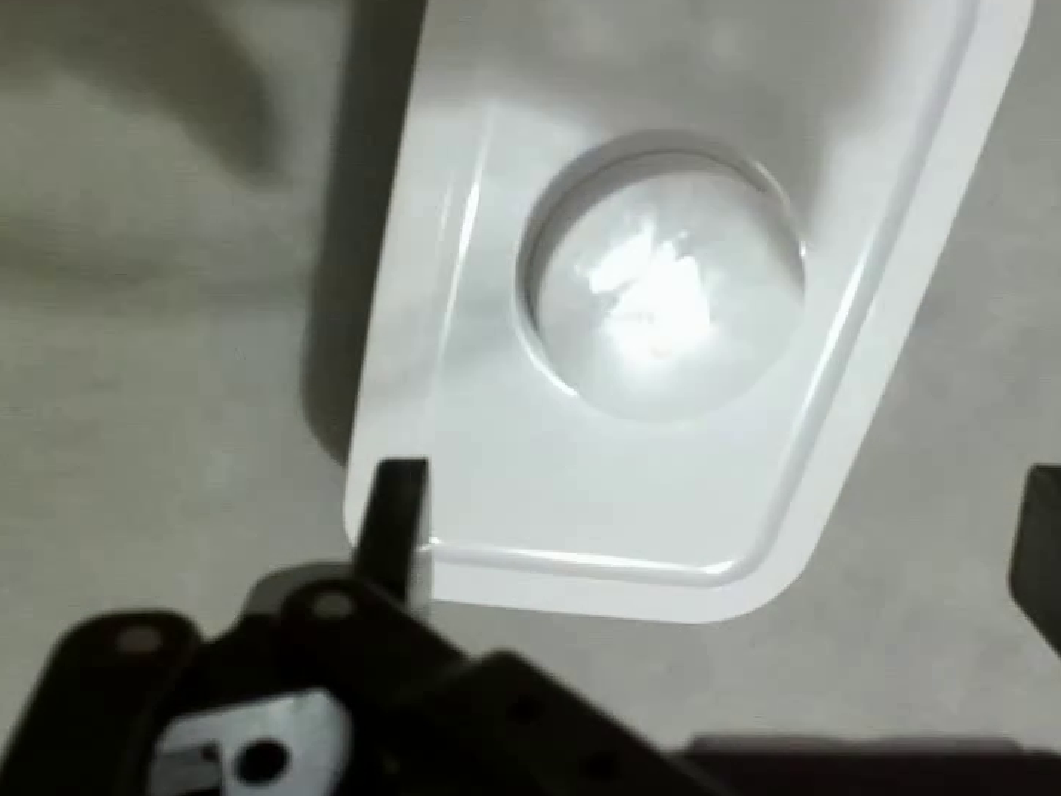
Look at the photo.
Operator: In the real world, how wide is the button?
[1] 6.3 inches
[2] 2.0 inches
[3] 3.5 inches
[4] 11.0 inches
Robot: [2] 2.0 inches
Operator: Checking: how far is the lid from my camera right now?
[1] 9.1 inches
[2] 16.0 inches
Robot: [1] 9.1 inches
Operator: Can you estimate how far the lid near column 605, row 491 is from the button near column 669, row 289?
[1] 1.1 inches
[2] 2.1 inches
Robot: [2] 2.1 inches
